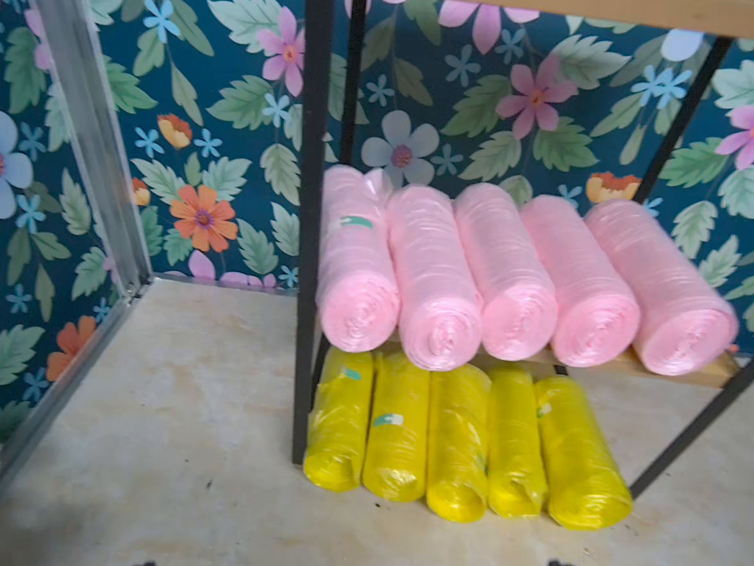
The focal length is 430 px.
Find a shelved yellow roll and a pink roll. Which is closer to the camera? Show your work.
Shelved yellow roll: at (458, 386), depth ≈ 40.2 cm
Pink roll: at (689, 322), depth ≈ 23.8 cm
Depths: 23.8 < 40.2
Answer: pink roll
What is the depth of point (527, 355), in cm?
25.5
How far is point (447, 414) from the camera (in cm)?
38.4
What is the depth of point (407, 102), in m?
0.459
